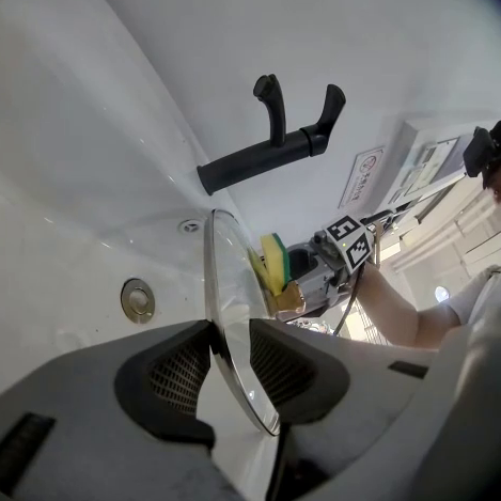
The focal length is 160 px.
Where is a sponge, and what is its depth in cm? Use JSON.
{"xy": [276, 255], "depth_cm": 24.4}
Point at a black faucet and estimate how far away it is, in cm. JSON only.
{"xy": [285, 147], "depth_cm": 18.8}
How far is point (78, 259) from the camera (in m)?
0.128
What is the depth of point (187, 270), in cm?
29.0
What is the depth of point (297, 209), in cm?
48.7
